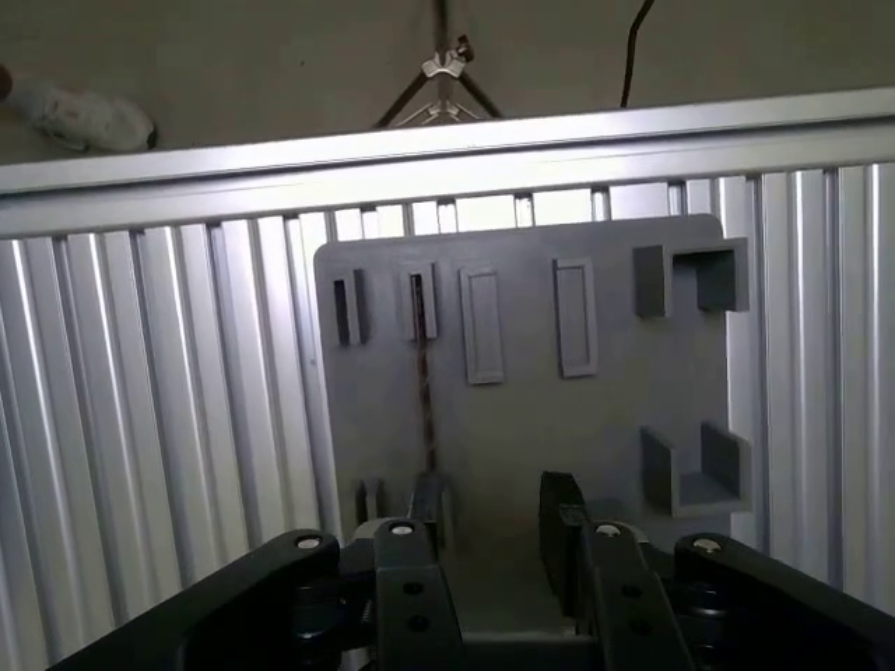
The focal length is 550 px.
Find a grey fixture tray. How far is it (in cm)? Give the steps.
Location: (567, 366)
Opposite edges: (332, 429), (726, 397)
Apparent span = sqrt((726 - 332)^2 + (429 - 397)^2) = 395 px
True span: about 20.6 cm
Depth = focal length * true span / apparent span = 550 * 20.6 / 395 = 28.7 cm
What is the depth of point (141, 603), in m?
0.30
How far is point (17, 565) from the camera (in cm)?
29.8
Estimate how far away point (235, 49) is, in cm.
101.6
